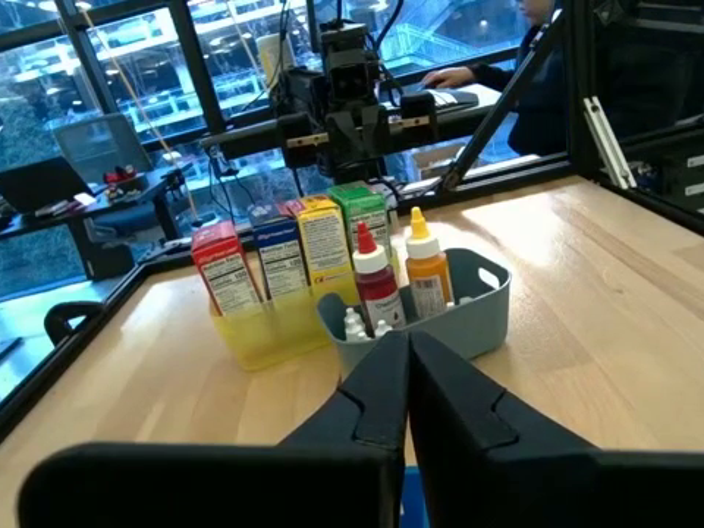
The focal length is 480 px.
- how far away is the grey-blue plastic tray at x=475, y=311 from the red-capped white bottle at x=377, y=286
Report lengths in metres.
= 0.08
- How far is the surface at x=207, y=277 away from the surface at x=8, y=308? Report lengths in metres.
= 3.96
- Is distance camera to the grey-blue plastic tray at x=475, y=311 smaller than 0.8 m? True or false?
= true
